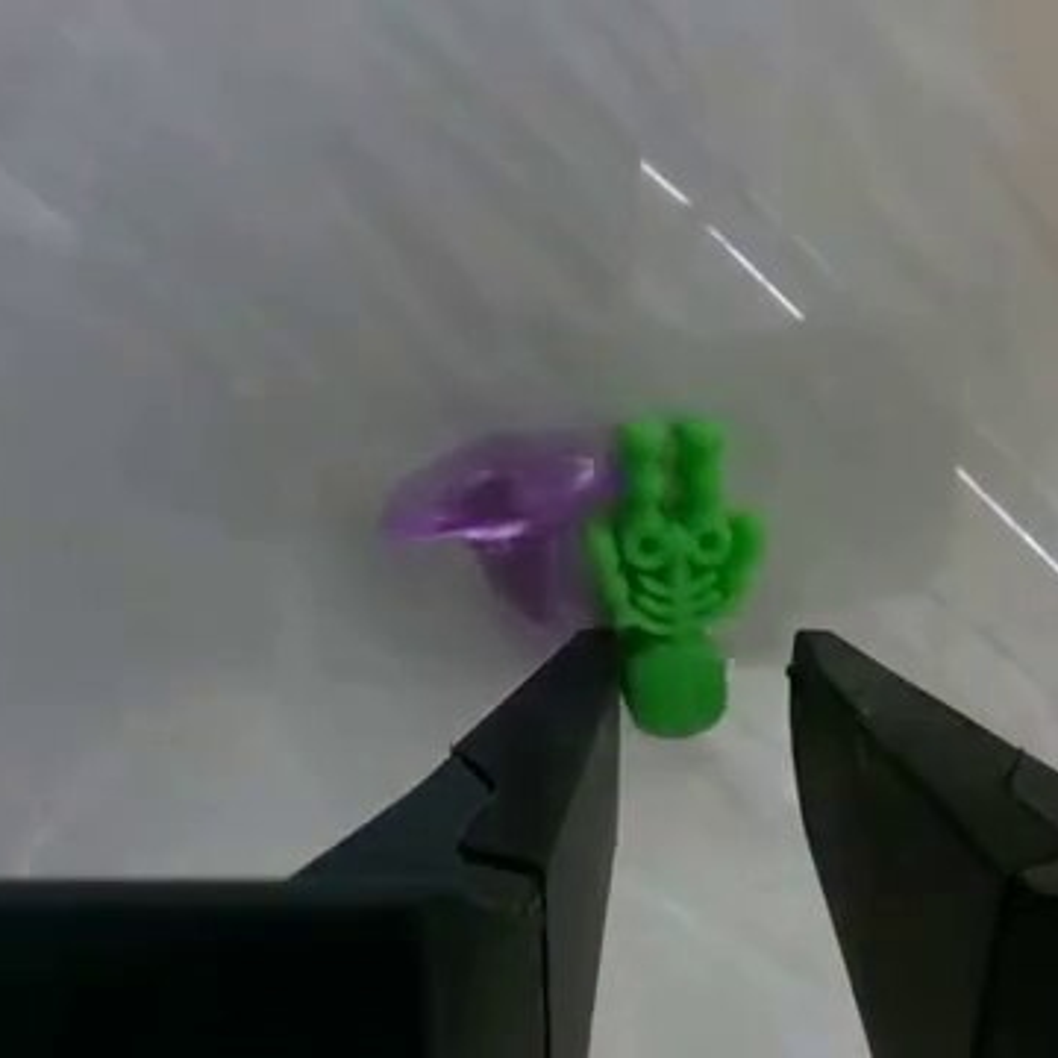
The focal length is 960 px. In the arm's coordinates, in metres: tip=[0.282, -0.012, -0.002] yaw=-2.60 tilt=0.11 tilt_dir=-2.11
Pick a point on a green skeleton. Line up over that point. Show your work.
Green skeleton: at (677, 548)
Where the gripper would land: (729, 681)
Error right in the image ≈ -0.008 m
Error up in the image ≈ 0.019 m
Image right, in the arm's axes = (cos(yaw), sin(yaw)) = (cos(-2.60), sin(-2.60)) = (-0.857, -0.516)
Image up, in the arm's axes = (-sin(yaw), cos(yaw)) = (0.516, -0.857)
Move = error right * image right + error up * image up = -0.008 * (-0.857, -0.516) + 0.019 * (0.516, -0.857) = (0.017, -0.012) m
Target = tip + move = (0.282, -0.012) + (0.017, -0.012) = (0.299, -0.024) m
Length of the move = sqrt(0.017^2 + (-0.012)^2) = 0.021 m
Lined up before the move (within 0.02 m)? 0.021 >= 0.02, so no
